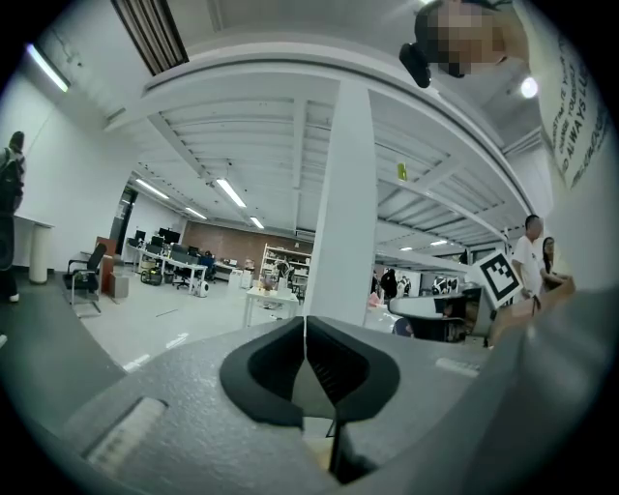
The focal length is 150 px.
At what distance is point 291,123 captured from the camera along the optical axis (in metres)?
1.445

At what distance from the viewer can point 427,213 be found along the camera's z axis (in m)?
0.981

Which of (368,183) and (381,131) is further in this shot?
(381,131)

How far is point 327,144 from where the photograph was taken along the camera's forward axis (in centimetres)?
173.6

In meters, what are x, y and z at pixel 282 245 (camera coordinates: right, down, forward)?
(-0.779, -0.020, 4.566)

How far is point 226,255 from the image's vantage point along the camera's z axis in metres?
4.453

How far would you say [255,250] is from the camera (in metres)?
4.503

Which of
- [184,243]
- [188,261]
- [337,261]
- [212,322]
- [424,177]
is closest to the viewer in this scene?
[337,261]

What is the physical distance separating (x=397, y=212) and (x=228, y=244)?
4.781 m

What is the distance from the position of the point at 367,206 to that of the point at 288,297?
2008mm

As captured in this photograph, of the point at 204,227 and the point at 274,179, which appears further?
the point at 204,227

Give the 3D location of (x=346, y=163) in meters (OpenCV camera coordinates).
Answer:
(0.175, -0.367, 0.592)

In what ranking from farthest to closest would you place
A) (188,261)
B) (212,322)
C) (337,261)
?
(188,261) → (212,322) → (337,261)

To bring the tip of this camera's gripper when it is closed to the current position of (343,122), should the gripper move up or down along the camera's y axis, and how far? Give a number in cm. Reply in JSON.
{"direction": "up", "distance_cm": 71.9}

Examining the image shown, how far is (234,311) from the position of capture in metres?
2.980

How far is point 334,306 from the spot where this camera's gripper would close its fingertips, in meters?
0.437

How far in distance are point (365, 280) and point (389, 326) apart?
438 mm

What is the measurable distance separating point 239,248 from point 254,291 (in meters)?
2.760

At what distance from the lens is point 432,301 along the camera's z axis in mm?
146

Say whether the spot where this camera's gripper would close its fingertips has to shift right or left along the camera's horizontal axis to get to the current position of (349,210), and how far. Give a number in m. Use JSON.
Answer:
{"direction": "right", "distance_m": 0.159}

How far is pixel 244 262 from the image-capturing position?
4448 millimetres

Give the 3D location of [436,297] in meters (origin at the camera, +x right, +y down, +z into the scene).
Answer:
(0.166, 0.067, 0.146)

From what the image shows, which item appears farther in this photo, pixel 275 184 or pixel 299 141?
pixel 275 184

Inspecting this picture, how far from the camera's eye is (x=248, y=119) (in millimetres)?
1402

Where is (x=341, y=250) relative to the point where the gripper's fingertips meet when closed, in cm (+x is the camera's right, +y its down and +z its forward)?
(12.0, -3.4, 42.4)

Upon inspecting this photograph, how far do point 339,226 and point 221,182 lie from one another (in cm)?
259.4

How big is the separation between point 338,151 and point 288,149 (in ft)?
5.521
